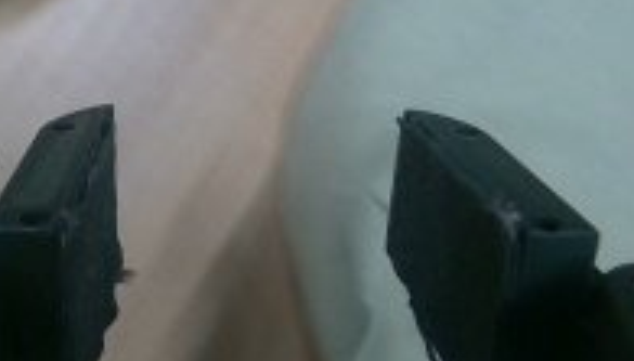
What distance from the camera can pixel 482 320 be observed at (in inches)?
3.19

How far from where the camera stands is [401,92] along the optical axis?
5.76 inches

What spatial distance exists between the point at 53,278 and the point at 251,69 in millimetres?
79

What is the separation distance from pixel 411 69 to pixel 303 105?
0.024 metres

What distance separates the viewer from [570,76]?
6.15 inches

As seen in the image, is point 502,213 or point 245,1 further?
point 245,1

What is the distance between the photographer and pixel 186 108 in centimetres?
13.5

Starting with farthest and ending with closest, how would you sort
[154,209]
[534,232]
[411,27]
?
[411,27]
[154,209]
[534,232]

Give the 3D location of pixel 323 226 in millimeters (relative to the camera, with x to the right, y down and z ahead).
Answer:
(1, 8, 133)

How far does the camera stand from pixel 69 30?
134mm

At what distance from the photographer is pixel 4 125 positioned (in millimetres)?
125

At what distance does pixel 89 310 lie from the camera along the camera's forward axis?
82mm

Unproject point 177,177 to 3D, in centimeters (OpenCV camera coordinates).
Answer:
(-2.6, -0.1, 13.0)

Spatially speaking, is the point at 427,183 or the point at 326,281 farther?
the point at 326,281

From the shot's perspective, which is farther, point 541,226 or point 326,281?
point 326,281

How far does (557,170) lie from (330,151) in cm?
4.5

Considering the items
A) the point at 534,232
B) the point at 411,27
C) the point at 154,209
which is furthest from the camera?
the point at 411,27

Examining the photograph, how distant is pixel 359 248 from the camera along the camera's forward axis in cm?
13.3

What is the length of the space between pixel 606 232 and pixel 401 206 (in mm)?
61

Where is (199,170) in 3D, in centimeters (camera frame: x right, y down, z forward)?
(-2.2, -0.2, 13.1)

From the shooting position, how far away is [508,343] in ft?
0.259

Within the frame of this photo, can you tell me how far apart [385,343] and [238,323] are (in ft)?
0.084

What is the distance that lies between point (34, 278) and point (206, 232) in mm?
60
